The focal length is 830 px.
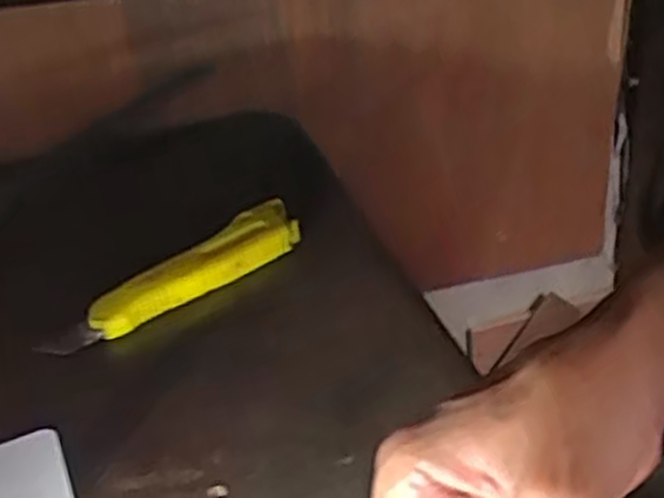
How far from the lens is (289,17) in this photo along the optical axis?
0.949 m

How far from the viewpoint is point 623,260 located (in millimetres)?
1267

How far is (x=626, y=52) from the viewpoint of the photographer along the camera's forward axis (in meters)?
1.101

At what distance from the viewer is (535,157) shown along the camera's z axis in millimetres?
1082

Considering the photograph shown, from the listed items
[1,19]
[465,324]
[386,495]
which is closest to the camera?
[386,495]

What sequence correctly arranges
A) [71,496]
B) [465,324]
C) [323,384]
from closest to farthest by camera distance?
[71,496]
[323,384]
[465,324]

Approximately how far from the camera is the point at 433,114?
3.310 ft

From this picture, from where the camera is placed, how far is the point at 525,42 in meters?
1.013

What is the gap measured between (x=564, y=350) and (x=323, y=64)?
74.9 cm

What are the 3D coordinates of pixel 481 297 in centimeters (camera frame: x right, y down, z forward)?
(21.8, 7.1, 121.1)

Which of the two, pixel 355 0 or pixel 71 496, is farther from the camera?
pixel 355 0

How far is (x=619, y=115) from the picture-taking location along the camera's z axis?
114.2 centimetres

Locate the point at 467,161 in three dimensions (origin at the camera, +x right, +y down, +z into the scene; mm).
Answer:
(169, -109, 1035)

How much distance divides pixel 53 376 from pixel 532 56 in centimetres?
77.5

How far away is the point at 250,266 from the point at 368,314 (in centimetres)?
7.5

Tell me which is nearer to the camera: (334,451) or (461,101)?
(334,451)

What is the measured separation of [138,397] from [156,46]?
558 millimetres

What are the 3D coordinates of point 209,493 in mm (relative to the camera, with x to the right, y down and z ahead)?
(-51, 103, 347)

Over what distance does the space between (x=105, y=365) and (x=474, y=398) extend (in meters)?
0.227

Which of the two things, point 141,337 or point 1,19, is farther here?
point 1,19

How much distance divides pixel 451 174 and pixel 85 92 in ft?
1.474

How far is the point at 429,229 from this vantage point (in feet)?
3.518

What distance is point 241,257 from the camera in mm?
473
